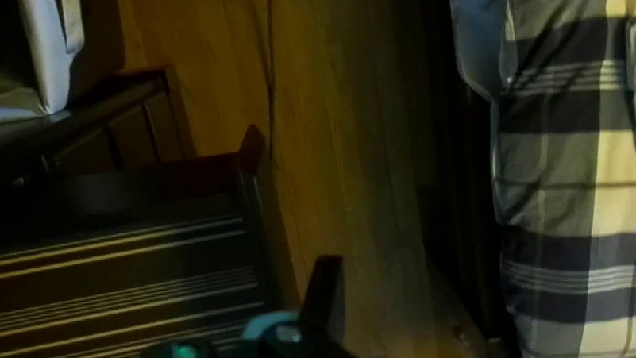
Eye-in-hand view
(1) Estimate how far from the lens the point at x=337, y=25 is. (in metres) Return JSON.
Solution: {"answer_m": 1.350}
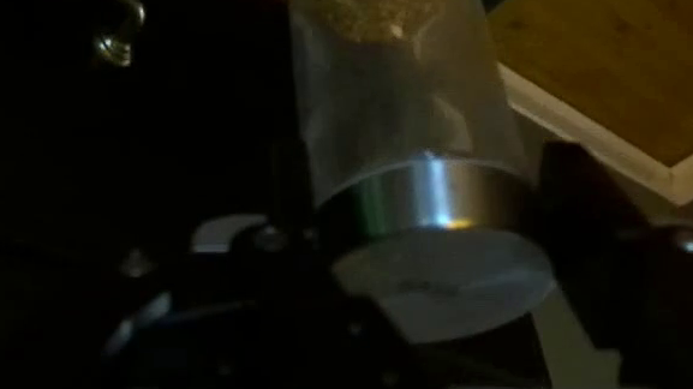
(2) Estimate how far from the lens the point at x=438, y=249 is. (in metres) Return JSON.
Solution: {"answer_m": 0.155}
